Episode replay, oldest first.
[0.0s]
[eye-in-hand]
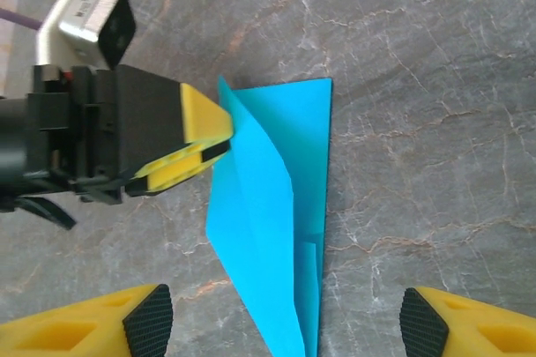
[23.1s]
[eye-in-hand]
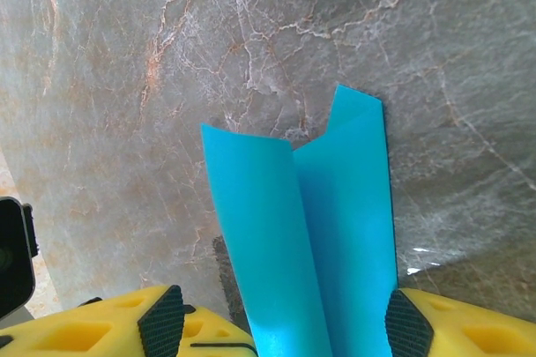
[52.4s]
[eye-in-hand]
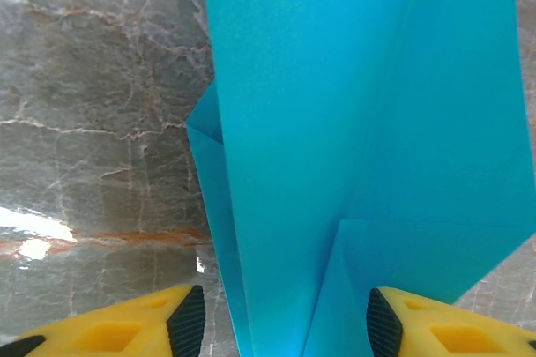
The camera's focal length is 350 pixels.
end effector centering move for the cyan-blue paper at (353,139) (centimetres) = right: 1.9 and up: 3.7
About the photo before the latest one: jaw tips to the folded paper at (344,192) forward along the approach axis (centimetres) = 0.9
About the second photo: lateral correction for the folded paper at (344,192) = right
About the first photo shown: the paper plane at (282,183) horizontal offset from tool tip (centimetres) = left: 0.2
